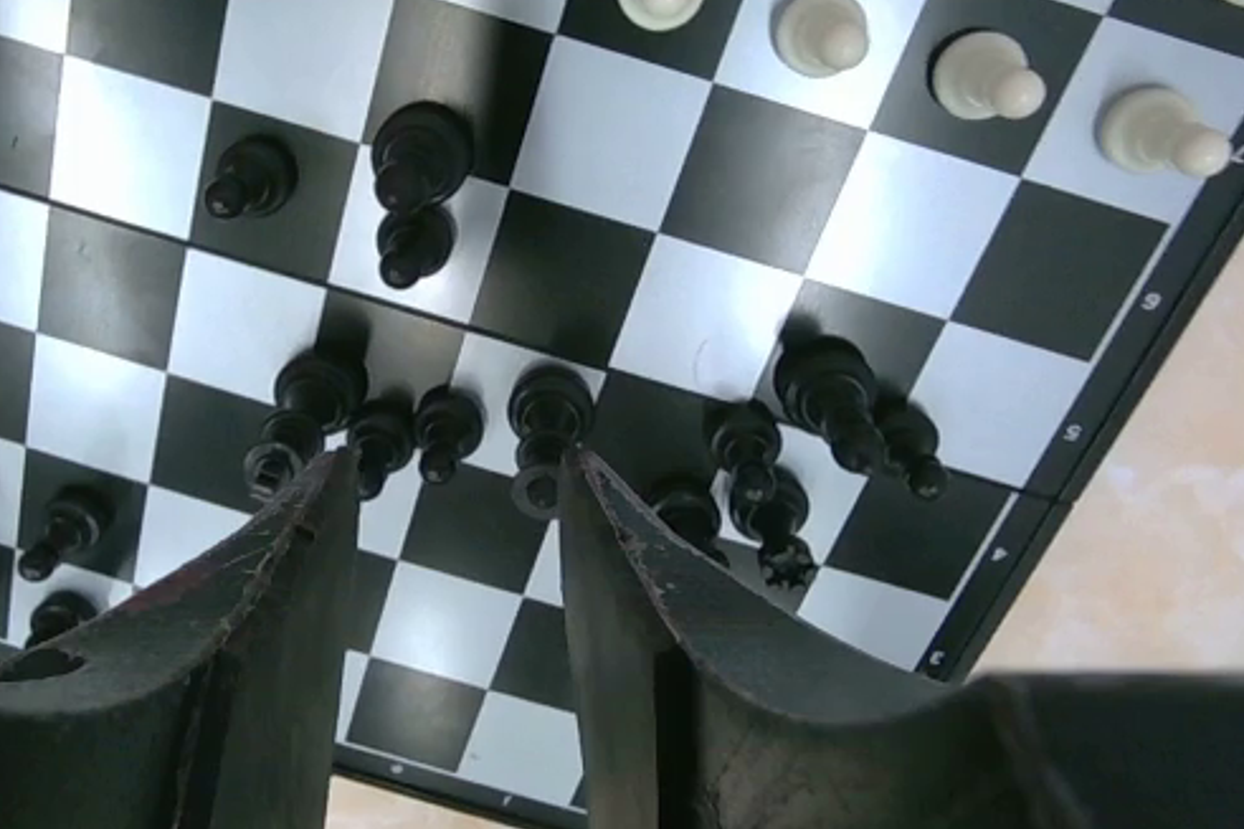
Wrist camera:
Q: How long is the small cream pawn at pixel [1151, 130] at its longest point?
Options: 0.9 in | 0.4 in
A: 0.9 in
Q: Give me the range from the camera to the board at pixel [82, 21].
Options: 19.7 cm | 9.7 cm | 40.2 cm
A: 19.7 cm
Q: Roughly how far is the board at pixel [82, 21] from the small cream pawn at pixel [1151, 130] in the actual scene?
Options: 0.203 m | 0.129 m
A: 0.203 m
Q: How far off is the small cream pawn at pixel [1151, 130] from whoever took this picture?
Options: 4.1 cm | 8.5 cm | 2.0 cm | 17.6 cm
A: 17.6 cm
